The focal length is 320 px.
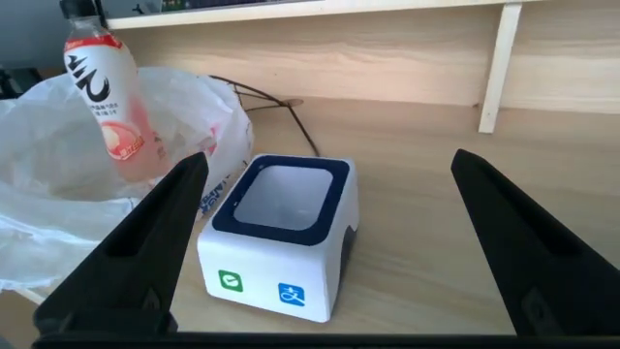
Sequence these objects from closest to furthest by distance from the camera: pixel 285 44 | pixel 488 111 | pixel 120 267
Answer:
pixel 120 267
pixel 488 111
pixel 285 44

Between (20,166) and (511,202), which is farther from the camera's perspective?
(20,166)

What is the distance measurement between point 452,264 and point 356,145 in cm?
22.5

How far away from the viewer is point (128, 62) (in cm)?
35.8

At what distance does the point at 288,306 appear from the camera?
0.223 meters

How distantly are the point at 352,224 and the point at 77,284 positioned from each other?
22.5cm

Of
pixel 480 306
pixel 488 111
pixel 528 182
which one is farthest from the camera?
pixel 488 111

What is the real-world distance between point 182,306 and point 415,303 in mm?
179

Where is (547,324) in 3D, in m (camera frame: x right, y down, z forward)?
(0.055, 0.035, 0.073)

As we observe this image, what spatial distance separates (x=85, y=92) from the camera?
0.344 metres

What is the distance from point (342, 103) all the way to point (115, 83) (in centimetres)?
37.0

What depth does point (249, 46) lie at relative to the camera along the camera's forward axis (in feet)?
2.130

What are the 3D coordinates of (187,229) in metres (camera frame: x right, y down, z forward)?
(-0.039, 0.018, 0.102)

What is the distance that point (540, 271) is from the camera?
76mm

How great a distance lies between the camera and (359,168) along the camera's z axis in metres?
0.399

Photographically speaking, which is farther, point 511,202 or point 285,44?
point 285,44

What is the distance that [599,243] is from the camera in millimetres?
263

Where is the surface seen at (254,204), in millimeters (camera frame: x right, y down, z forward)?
(-43, 24, 252)

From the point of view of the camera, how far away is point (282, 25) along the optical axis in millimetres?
595

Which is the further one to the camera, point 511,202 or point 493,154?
point 493,154

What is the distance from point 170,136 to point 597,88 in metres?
0.597

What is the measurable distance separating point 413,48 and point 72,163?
0.528 metres

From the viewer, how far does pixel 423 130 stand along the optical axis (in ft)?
1.527
